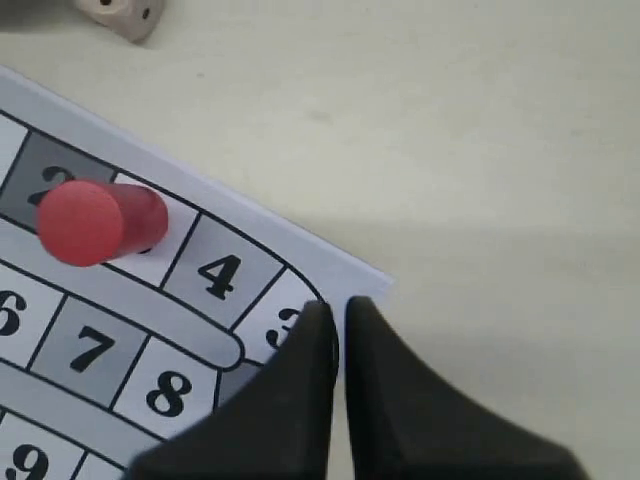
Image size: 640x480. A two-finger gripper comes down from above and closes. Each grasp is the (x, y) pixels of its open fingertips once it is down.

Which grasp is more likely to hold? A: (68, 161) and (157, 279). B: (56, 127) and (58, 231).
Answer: A

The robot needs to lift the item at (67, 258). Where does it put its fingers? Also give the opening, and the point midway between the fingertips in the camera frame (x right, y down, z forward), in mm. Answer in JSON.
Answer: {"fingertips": [[104, 158], [122, 282]], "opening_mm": 56, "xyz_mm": [-91, 0, 220]}

